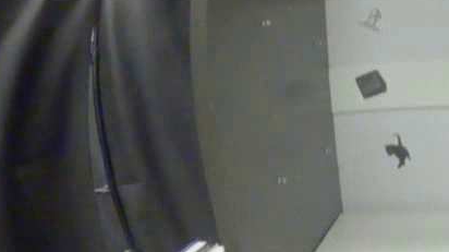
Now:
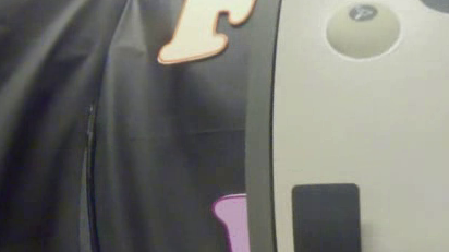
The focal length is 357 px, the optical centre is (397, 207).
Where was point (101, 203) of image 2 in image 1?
[108, 111]
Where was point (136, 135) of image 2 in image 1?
[136, 44]
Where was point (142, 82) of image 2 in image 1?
[138, 0]
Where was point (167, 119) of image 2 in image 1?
[163, 25]
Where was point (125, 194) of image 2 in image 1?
[130, 98]
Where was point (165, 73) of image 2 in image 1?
out of view
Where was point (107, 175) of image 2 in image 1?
[111, 84]
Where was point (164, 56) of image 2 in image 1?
out of view
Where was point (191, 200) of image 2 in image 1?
[189, 92]
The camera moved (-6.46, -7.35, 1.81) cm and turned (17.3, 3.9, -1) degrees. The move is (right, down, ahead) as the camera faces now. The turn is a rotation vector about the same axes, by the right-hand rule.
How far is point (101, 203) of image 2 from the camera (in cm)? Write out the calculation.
In image 1: (108, 111)
Lens distortion: too large to triangulate
Depth by eye: about 58.5 cm
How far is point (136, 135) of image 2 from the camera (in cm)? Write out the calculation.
In image 1: (136, 44)
Lens distortion: too large to triangulate
Depth by eye: about 61.3 cm
